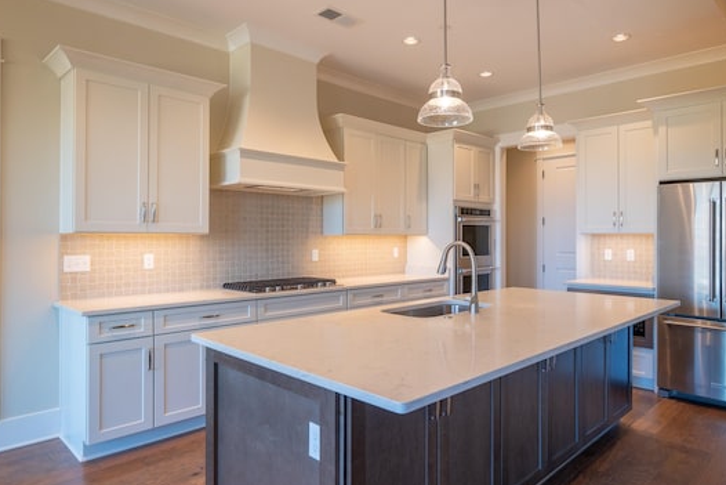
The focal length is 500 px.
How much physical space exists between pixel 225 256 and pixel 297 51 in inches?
68.7

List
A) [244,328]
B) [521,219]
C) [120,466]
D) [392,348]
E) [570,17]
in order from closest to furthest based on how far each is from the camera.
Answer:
[392,348] < [244,328] < [120,466] < [570,17] < [521,219]

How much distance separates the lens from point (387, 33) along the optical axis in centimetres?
374

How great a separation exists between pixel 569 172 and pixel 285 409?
17.2 feet

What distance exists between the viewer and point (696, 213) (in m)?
3.70

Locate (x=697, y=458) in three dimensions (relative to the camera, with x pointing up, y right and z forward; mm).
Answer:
(-1242, 1934, 2845)

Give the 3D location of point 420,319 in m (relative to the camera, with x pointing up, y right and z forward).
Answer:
(-0.38, 0.28, 2.44)

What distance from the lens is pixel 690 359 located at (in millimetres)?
3767

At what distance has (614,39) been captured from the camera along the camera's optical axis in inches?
150

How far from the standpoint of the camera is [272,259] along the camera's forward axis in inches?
167

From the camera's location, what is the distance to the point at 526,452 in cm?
226

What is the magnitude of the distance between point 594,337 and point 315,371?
50.3 inches

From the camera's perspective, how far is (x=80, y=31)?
3256 mm

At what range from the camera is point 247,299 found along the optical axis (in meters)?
3.46

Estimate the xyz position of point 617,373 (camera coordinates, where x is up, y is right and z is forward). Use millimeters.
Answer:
(-825, 1607, 3105)

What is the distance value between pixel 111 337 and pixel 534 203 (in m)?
5.13

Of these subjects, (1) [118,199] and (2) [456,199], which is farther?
(2) [456,199]

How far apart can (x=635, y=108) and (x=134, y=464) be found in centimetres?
483

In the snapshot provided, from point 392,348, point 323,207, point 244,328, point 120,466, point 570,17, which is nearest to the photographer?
point 392,348

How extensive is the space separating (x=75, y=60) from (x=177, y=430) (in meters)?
2.37

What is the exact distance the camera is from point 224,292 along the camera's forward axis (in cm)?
361

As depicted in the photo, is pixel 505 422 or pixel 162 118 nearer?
pixel 505 422

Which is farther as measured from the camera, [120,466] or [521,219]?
[521,219]
